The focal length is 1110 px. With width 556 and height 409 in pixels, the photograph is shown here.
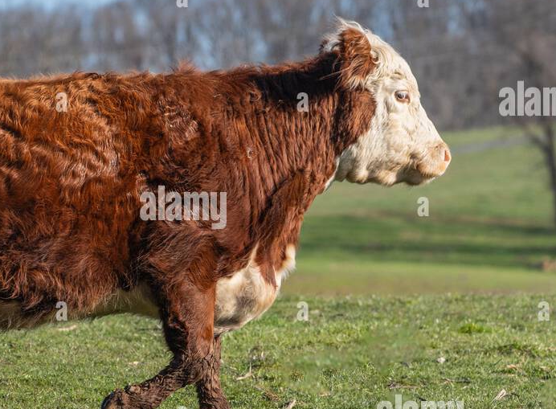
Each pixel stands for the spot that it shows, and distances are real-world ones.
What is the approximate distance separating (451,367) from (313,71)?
3.38 metres

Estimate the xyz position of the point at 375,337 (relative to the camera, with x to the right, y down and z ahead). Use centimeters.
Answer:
(102, 139, 1172)

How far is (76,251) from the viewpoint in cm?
770

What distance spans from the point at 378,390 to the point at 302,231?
50.7 metres

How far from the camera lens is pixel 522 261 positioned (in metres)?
49.8

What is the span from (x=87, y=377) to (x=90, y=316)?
212 cm

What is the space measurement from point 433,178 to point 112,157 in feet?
10.3

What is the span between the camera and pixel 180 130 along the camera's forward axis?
26.6 ft

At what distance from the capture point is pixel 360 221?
208 ft

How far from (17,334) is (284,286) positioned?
17.4 meters

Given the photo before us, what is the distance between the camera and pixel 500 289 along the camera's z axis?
87.2ft

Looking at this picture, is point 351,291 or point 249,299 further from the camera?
point 351,291

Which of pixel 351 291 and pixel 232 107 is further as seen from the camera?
pixel 351 291

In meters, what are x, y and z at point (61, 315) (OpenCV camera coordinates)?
(-1.55, 0.80, 7.86)

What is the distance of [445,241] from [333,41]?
47480mm

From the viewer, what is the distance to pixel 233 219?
8.19 meters

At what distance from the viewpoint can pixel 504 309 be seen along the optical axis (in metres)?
14.0

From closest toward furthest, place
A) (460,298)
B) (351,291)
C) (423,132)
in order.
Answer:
(423,132)
(460,298)
(351,291)

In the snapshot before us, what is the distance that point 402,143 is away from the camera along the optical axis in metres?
9.08

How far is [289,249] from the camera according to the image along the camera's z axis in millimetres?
8783

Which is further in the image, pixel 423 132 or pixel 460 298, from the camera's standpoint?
pixel 460 298

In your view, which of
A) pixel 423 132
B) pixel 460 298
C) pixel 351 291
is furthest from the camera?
pixel 351 291

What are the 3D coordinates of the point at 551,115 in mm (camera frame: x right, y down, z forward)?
(12340, -4018, 51763)
